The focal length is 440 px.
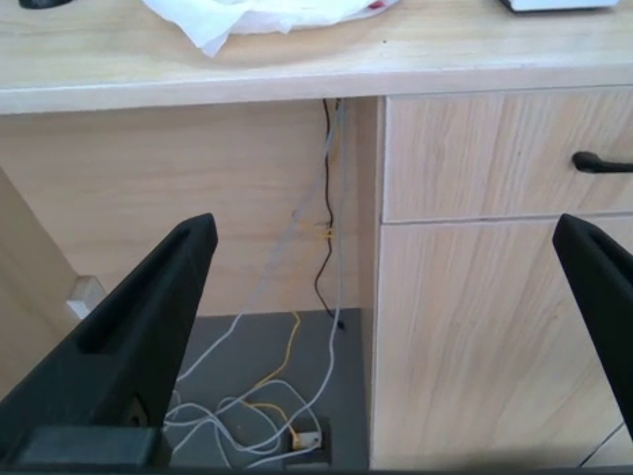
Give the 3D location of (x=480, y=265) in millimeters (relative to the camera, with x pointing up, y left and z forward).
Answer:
(-31, -179, 472)

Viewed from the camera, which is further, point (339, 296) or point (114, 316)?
point (339, 296)

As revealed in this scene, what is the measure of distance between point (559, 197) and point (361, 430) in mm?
854

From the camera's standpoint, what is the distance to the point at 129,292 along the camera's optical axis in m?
0.100

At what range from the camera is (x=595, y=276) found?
0.105 m

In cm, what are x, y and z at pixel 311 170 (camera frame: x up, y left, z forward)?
(14.2, 1.0, 96.3)

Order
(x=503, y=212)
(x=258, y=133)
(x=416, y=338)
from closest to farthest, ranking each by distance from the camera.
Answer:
(x=503, y=212) → (x=416, y=338) → (x=258, y=133)

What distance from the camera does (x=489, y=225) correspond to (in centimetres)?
43.3

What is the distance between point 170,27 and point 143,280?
0.373m

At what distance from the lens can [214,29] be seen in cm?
33.9

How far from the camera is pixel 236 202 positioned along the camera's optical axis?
104.2cm

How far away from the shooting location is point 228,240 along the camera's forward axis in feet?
3.710

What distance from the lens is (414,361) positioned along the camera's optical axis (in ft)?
1.953

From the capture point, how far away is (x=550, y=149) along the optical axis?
0.370 m

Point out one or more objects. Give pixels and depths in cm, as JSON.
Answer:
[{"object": "drawer", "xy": [574, 149], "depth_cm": 37.0}]

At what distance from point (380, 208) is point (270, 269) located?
31.36 inches

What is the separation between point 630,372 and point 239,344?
123.4 cm

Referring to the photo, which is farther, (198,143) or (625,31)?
(198,143)
